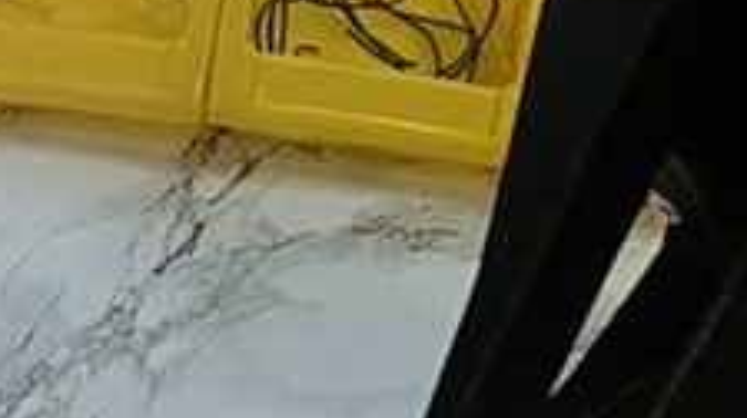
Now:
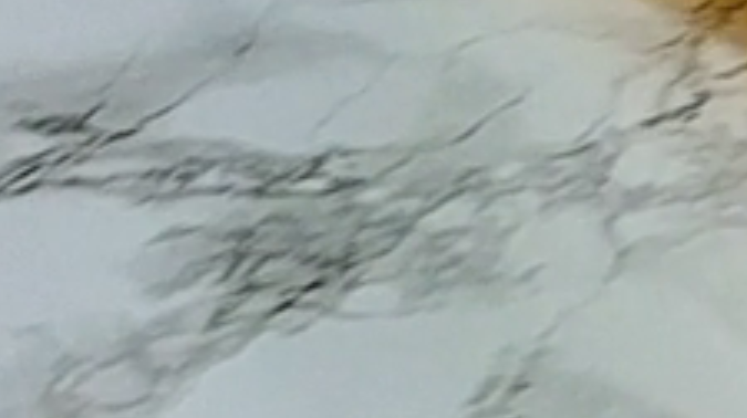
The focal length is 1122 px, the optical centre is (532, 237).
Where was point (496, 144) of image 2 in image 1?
[49, 338]
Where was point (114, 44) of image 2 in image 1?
out of view
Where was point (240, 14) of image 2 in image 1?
out of view
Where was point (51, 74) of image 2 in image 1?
out of view
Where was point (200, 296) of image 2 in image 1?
out of view
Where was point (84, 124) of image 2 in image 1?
out of view
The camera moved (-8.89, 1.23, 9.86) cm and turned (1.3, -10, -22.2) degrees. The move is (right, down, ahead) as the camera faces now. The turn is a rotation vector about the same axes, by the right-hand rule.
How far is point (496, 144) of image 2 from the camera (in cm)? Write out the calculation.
Same point in image 1: (49, 338)
Lens distortion: too large to triangulate
Depth ~ 25.5 cm
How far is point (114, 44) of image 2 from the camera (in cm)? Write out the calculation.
Same point in image 1: out of view, so can't triangulate
Depth ~ 22.6 cm
